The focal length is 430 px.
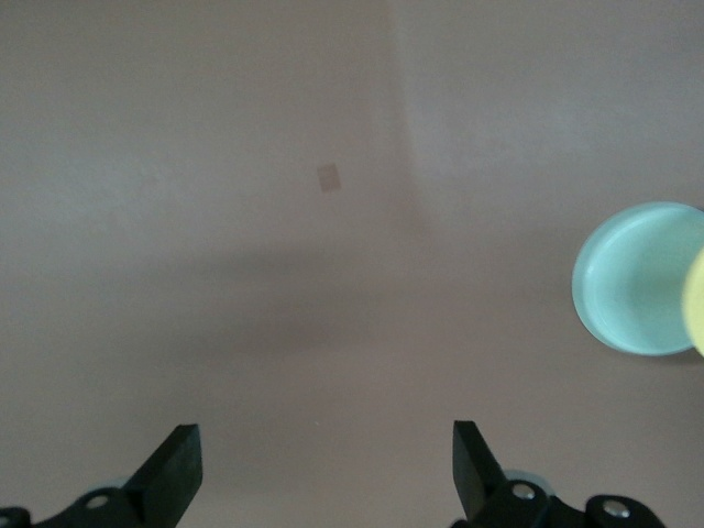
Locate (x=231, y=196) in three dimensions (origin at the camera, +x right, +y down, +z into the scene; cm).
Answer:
(-15.1, -8.8, 51.8)

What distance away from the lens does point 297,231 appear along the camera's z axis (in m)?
0.519

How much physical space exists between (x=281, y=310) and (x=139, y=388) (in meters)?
0.234

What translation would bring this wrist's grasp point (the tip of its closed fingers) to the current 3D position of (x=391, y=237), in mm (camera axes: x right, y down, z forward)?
(53, -100, 346)

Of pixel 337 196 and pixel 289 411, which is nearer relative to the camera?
pixel 337 196

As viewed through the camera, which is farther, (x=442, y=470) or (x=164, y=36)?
(x=442, y=470)

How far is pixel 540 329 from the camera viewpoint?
0.514 m

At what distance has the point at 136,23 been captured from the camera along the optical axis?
491mm

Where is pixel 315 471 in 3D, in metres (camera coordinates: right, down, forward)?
(-0.055, 0.276, 0.578)

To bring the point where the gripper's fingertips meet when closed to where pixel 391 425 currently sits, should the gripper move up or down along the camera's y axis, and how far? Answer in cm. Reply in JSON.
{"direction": "down", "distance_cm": 14.2}

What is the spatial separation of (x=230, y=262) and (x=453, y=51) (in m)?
0.358

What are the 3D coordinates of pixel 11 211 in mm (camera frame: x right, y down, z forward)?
(-446, -74, 548)

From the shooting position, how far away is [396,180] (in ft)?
1.631

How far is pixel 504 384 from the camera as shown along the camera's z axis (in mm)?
531

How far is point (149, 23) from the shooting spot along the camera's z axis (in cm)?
48.9

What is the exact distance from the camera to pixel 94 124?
517mm

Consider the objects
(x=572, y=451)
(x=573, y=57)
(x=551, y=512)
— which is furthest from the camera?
(x=572, y=451)

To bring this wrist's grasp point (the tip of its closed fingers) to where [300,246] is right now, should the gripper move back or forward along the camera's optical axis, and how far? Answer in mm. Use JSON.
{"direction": "forward", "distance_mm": 357}

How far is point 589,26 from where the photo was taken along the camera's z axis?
0.449m

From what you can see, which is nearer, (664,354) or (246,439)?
(664,354)

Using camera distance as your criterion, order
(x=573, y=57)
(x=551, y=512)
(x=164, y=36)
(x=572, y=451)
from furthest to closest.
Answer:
(x=572, y=451)
(x=164, y=36)
(x=573, y=57)
(x=551, y=512)

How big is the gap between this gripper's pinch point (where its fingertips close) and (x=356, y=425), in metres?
0.420

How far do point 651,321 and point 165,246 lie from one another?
0.581 metres

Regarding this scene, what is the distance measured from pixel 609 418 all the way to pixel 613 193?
0.912 ft

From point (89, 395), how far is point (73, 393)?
0.080ft

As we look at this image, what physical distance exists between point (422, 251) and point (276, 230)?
0.587 ft

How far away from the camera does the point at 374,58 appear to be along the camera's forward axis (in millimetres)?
474
